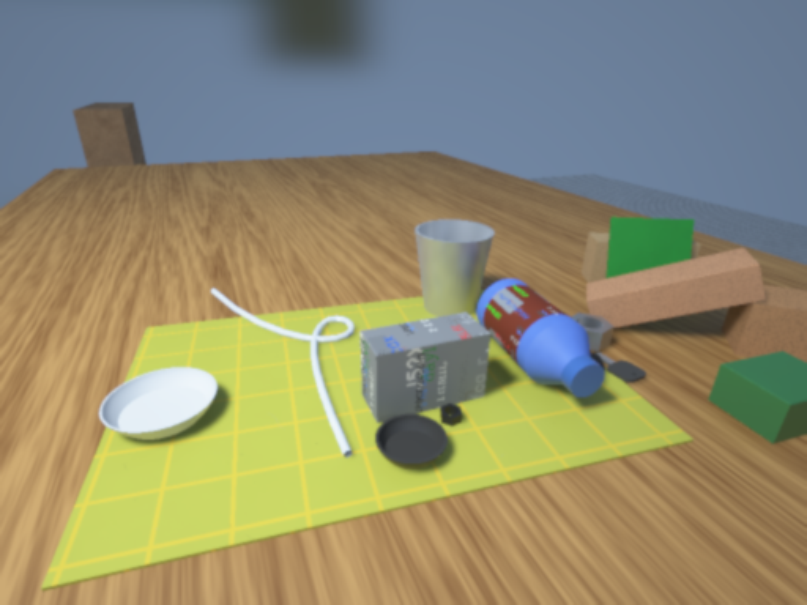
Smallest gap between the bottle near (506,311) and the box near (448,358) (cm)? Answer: 3.5
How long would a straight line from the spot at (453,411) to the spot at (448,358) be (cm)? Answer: 4.4
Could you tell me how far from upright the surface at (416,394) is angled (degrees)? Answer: 0
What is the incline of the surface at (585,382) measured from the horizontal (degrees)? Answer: 90
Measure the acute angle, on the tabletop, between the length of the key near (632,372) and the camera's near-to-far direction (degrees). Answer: 29
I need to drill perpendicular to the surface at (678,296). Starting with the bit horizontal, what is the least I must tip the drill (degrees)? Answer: 0
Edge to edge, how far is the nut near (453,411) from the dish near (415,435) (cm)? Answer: 1.2
